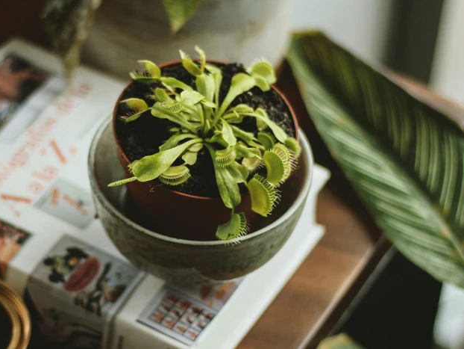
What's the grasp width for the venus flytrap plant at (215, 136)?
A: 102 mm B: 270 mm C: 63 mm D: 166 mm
A
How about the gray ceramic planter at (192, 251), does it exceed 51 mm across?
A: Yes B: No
A
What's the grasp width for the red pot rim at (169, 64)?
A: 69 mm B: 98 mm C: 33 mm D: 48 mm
B
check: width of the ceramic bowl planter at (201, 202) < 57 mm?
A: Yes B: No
B
